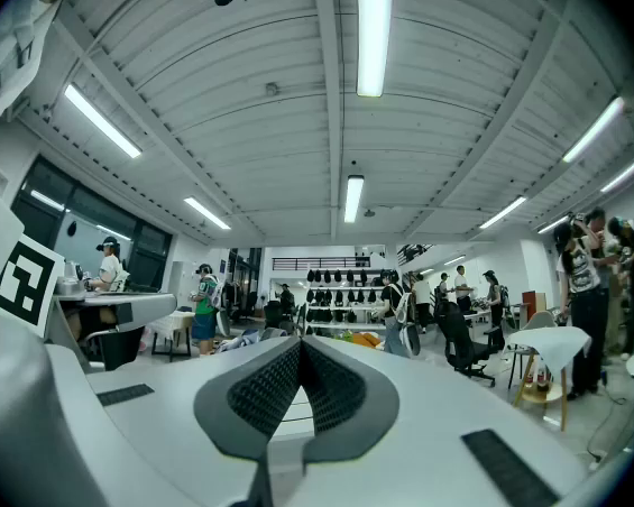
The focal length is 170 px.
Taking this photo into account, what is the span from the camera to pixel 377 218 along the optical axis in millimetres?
3567

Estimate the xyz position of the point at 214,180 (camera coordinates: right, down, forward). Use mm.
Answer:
(-1610, -1181, 2306)

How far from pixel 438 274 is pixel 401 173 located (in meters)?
4.51

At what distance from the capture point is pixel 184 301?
3.18 metres

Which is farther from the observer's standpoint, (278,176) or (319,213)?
(319,213)

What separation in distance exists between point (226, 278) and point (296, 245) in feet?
7.89

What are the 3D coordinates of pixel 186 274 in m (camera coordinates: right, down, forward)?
(-3.003, 0.486, 3.293)

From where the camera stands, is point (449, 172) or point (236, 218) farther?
point (236, 218)

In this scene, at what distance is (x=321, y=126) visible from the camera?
1.59 m

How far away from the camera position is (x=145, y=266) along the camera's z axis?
2.75m

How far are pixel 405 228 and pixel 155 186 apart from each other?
5.44 m

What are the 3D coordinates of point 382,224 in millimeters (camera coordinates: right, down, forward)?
(1522, -663, 3838)

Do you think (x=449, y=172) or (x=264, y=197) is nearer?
(x=449, y=172)

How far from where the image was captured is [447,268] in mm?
4833

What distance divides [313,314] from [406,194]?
285.2 centimetres

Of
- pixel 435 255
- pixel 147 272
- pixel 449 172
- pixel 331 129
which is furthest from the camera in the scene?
pixel 435 255

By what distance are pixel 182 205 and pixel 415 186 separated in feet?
14.58

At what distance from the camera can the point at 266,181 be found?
243.9 cm

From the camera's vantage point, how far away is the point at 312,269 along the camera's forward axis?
3.62 metres

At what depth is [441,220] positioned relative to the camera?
3405 mm

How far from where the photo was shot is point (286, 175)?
234.2 centimetres

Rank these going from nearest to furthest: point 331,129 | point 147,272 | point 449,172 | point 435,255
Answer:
point 331,129
point 449,172
point 147,272
point 435,255

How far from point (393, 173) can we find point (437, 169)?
67.1 centimetres
